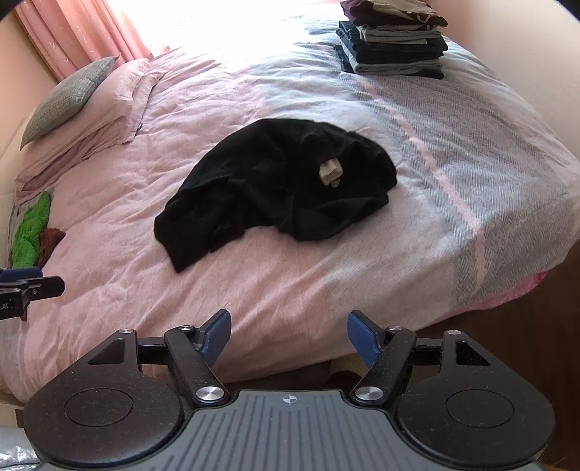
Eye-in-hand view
<question>What is the depth value of the small white label at x=331, y=170 in cm? No need to be exact.</question>
<answer>42 centimetres</answer>
<question>Distance of the small white label at x=331, y=170 relative to the crumpled black garment at x=268, y=188 in cm? No need to be exact.</question>
<answer>11 centimetres</answer>
<question>I'm curious how wide the small white label at x=331, y=170 is. [cm] No need to be exact.</question>
<answer>4 centimetres</answer>
<question>distance from camera to the crumpled black garment at x=268, y=188 in cm? No need to be exact.</question>
<answer>45 centimetres</answer>
<question>In this picture, how far from the camera is the pink bed at x=290, y=283 in cm? No need to be exact.</question>
<answer>41 centimetres</answer>
